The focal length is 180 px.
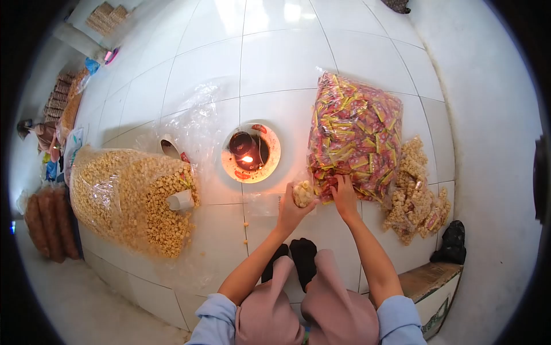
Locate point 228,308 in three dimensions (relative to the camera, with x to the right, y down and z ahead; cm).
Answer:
(-8.7, 22.8, 24.0)

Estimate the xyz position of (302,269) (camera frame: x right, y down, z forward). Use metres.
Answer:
(0.078, 0.293, 0.513)

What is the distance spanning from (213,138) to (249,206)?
27.3 cm

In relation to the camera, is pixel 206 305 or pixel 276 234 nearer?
pixel 206 305

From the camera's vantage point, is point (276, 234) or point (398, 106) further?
point (398, 106)

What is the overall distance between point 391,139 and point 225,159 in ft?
1.77

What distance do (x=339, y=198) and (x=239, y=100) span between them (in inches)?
19.60

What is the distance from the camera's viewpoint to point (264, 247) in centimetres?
35.9

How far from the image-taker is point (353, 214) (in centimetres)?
41.9

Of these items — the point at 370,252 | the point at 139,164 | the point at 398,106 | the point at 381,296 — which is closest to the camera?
the point at 381,296

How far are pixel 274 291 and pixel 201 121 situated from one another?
58.5 cm

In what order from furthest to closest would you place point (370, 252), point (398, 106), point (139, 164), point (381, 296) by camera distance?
point (139, 164) > point (398, 106) > point (370, 252) > point (381, 296)

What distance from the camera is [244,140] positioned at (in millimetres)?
515

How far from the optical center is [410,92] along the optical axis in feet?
1.90

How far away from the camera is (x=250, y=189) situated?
56.5cm

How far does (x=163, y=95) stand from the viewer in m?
0.66

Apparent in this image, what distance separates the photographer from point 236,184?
0.58 meters

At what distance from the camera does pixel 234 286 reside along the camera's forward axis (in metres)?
0.29

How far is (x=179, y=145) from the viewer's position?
1.835ft

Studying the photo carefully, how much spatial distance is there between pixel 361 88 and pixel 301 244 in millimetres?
542

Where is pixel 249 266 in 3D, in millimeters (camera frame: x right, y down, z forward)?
(-59, 178, 326)

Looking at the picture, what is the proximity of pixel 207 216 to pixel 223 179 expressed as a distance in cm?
14.5

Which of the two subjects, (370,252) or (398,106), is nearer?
(370,252)
